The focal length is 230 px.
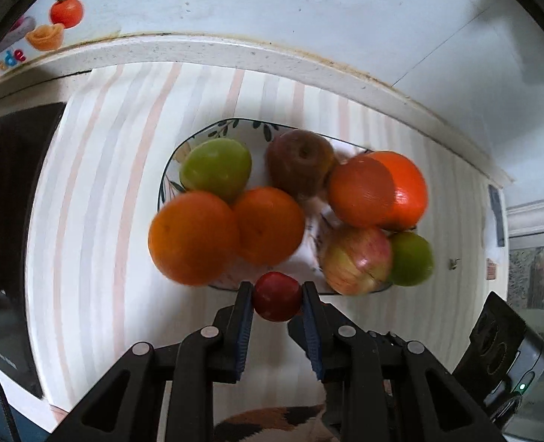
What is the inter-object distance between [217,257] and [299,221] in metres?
0.069

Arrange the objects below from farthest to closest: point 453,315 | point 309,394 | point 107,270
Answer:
point 453,315, point 309,394, point 107,270

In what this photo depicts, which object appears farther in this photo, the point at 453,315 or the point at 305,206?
the point at 453,315

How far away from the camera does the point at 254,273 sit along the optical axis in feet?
0.648

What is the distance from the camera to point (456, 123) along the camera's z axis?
27.6cm

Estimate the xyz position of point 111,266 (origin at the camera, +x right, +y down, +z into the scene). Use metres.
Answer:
(-0.156, 0.042, 0.179)

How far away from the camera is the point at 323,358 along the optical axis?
0.225ft

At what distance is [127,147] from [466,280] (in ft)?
1.807

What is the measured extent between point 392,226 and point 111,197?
278 millimetres

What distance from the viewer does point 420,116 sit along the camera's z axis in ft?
0.914

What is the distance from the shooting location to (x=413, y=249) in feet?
0.600

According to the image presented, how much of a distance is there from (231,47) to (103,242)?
254 mm

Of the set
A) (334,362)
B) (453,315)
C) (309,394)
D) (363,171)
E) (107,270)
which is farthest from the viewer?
(453,315)

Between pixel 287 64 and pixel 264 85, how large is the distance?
0.040 m

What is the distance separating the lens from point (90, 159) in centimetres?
18.6

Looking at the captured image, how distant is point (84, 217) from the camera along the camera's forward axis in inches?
7.00

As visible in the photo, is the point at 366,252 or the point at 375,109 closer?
the point at 366,252

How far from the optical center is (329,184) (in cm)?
16.5

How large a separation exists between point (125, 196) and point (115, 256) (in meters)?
0.060

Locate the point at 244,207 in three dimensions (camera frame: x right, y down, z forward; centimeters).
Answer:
(-2.0, -1.0, 16.7)

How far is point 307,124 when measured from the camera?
25.4 cm

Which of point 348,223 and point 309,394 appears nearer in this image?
point 348,223

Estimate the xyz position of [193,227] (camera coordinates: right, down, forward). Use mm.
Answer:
(-47, 4, 132)
